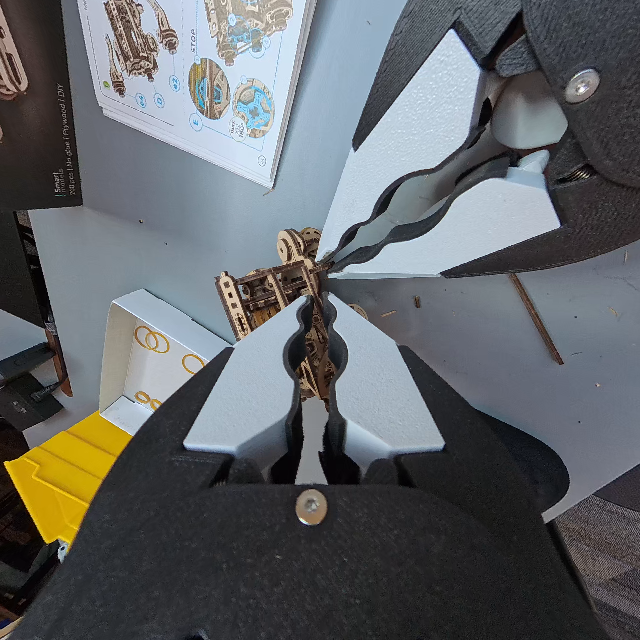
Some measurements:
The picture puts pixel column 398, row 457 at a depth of 6.3 centimetres.
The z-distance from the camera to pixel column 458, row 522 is 4.8 centimetres.
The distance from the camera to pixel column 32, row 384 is 39.3 centimetres.
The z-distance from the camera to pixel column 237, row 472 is 5.9 centimetres.
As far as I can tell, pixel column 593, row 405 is 20.0 centimetres from the camera.
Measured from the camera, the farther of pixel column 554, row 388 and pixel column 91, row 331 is pixel column 91, row 331.
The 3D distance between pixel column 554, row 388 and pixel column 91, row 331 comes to 46.3 centimetres.
